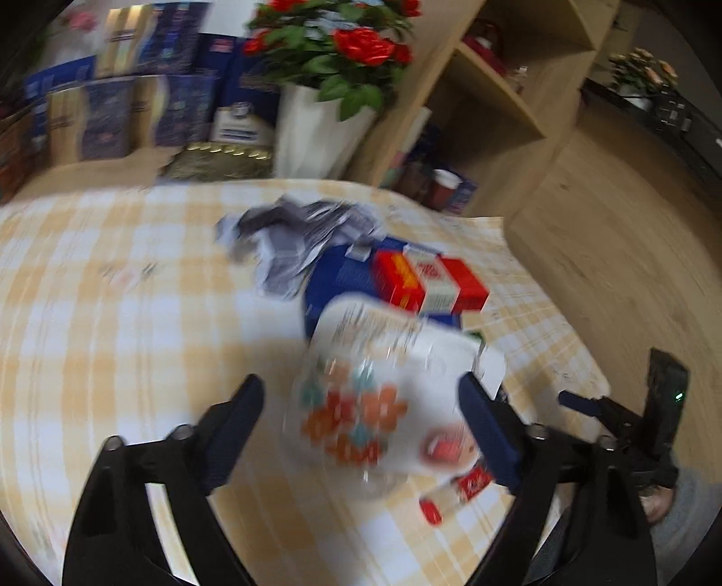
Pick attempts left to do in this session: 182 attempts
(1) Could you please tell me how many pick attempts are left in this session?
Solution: 182 attempts
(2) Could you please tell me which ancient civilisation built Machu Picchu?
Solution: Machu Picchu was built by the Inca.
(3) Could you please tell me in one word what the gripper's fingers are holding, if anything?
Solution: Nothing
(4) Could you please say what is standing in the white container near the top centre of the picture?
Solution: Red flowers with green leaves
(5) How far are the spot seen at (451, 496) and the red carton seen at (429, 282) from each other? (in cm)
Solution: 17.6
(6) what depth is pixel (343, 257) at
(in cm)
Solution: 26.0
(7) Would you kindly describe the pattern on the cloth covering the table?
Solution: The cloth has a yellow and white checked pattern.
